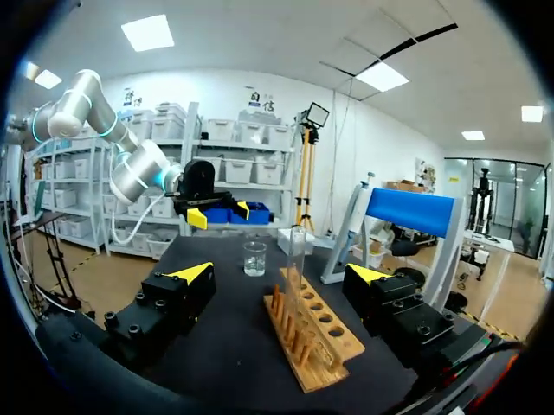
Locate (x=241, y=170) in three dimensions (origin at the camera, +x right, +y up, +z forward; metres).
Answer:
(-0.382, 0.309, 1.762)

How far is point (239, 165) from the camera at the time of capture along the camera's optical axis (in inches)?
68.47

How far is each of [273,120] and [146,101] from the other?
1.933 m

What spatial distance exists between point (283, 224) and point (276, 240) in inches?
49.77

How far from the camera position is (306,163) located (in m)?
2.469

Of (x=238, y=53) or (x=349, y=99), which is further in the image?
(x=349, y=99)

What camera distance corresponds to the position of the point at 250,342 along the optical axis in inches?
9.34

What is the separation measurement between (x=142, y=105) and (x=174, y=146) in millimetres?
1091

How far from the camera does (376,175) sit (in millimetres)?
3026

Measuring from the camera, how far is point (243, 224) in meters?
1.844

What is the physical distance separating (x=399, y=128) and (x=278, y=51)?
299.8cm

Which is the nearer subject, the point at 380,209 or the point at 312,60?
the point at 380,209

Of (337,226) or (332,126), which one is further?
(337,226)

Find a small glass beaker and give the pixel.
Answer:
(255, 258)

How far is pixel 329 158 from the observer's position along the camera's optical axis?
2.694 m

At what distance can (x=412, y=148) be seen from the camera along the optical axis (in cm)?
332.5

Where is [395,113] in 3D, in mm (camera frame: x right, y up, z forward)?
(2338, 1804, 2871)

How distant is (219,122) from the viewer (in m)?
1.679
